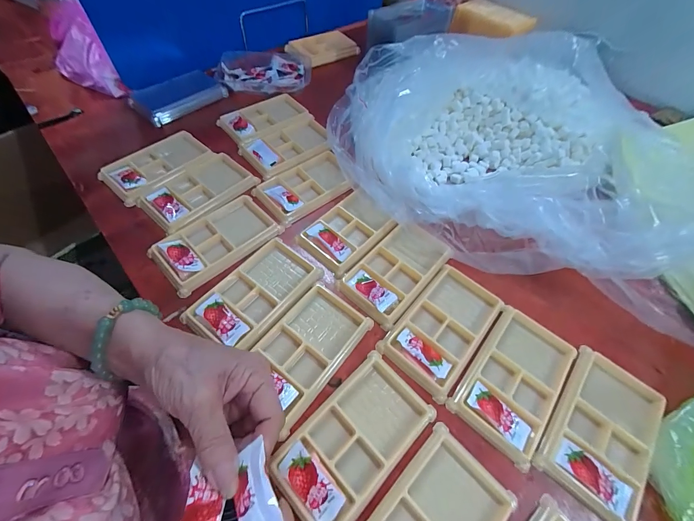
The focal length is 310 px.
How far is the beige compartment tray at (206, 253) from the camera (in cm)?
36.8
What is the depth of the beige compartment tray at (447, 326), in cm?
32.6
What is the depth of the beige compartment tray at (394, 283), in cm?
35.9
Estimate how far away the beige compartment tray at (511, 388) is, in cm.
30.2
